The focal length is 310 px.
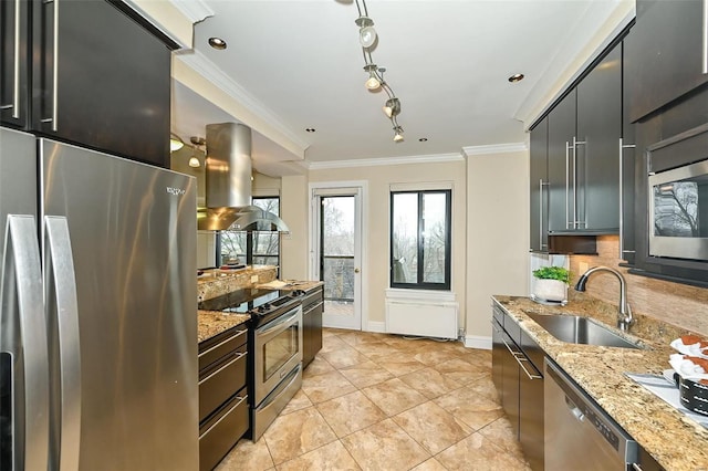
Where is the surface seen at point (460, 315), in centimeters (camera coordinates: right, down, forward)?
(155, 117, 450)

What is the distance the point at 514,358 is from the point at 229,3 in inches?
109

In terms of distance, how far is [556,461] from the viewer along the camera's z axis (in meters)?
1.49

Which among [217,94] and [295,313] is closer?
[217,94]

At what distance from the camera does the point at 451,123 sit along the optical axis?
10.7ft

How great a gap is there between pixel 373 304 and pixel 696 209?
412cm

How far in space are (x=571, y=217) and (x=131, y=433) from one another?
8.62ft

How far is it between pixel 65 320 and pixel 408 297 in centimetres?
417

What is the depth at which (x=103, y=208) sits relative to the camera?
98 cm

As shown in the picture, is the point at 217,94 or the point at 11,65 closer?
the point at 11,65

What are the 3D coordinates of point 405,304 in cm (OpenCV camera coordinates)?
(76, 102, 459)

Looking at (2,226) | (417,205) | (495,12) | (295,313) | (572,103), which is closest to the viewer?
(2,226)

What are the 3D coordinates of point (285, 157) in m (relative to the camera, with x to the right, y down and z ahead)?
(-0.84, -0.96, 3.82)

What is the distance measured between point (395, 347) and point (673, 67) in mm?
3785

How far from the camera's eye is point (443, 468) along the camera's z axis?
6.65 feet

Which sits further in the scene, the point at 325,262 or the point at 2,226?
the point at 325,262

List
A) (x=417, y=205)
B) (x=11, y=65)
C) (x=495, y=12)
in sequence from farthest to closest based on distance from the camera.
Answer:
(x=417, y=205)
(x=495, y=12)
(x=11, y=65)

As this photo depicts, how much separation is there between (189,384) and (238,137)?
209 cm

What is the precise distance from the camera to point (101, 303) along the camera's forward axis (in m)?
0.97

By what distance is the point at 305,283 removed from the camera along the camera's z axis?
12.4 ft

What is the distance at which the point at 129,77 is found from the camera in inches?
51.6

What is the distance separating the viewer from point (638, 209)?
4.19 feet

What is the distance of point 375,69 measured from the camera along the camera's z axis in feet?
6.08
